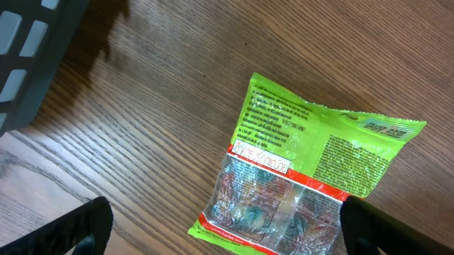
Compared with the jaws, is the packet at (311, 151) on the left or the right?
I'm going with right.

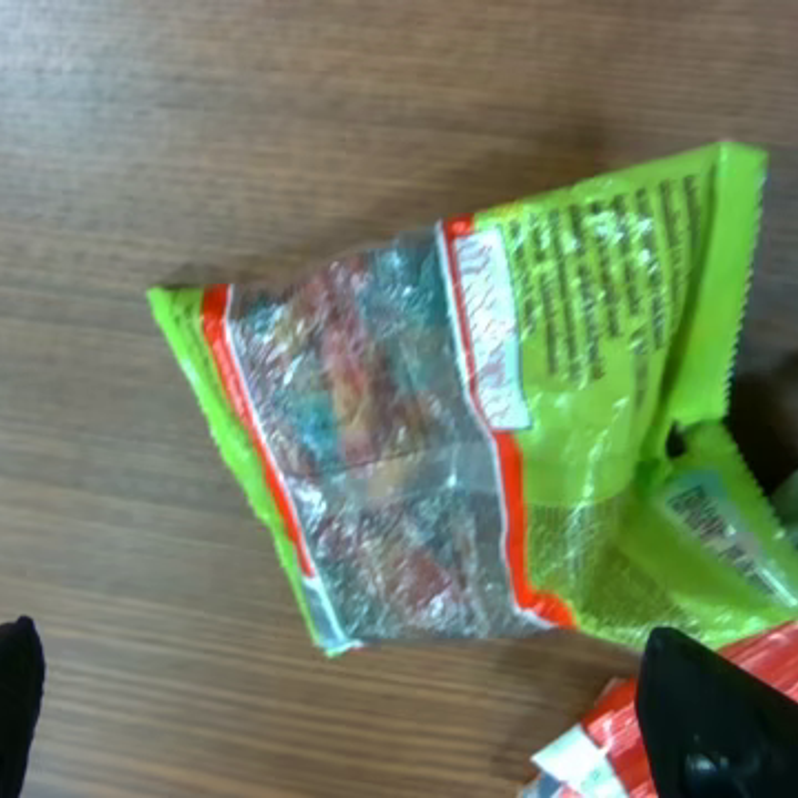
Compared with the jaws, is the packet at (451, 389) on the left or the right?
I'm going with right.

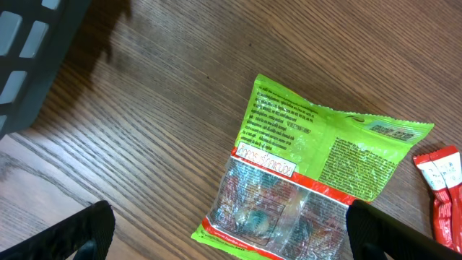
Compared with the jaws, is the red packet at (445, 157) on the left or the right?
I'm going with right.

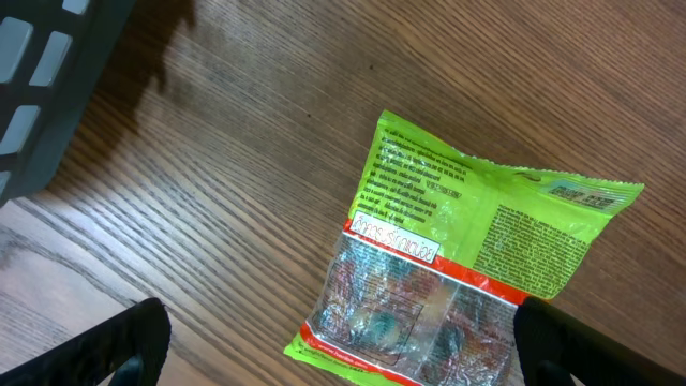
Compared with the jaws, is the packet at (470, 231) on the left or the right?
I'm going with right.

